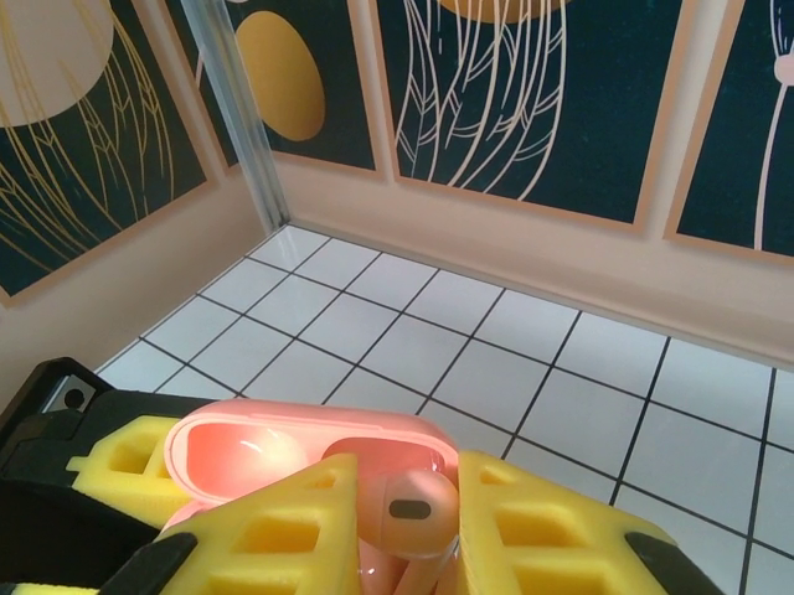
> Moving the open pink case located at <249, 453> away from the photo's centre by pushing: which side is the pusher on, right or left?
right
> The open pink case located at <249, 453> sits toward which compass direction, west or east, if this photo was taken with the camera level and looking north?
west
